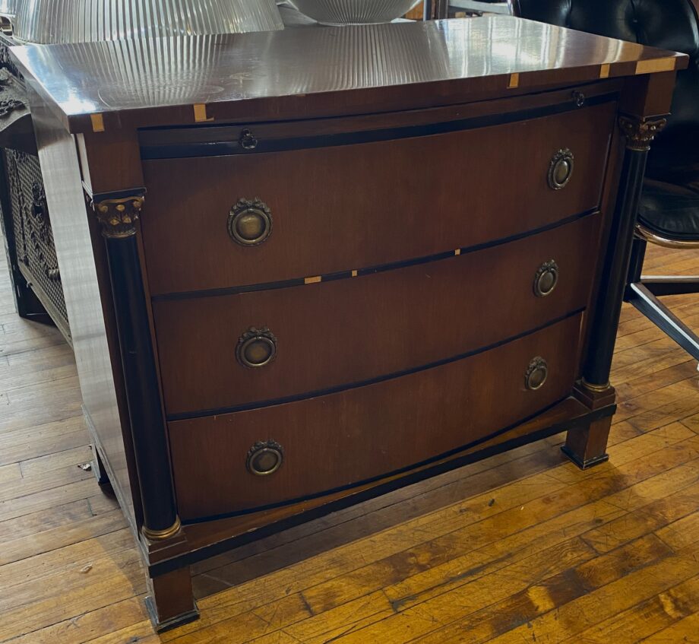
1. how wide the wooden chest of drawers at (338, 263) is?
86 cm
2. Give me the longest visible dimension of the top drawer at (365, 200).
61 cm
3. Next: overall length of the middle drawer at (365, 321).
61 cm
